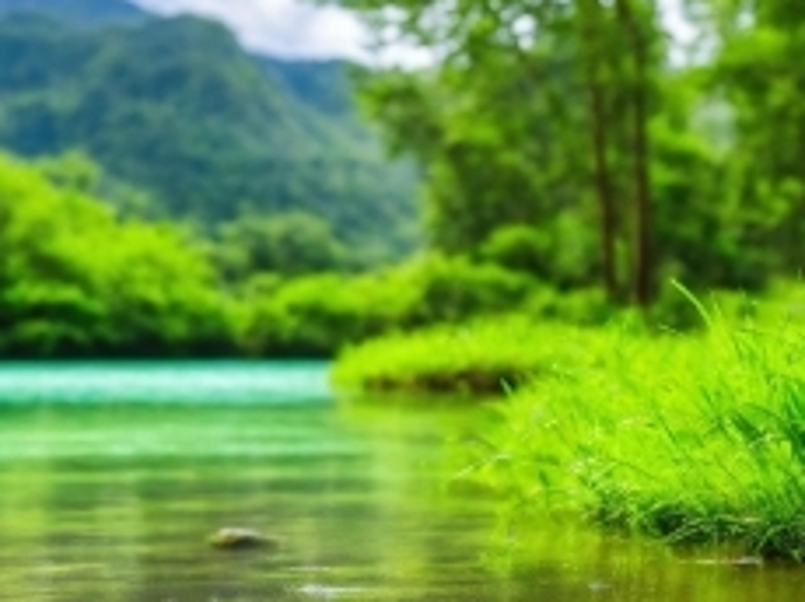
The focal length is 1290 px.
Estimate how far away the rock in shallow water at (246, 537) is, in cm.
473.8
